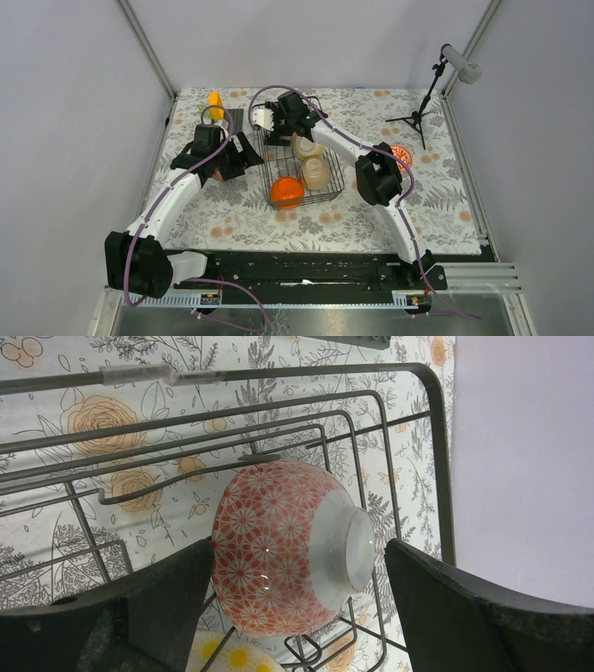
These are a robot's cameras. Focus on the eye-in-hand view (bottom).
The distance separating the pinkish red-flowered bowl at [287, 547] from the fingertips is 0.7cm.
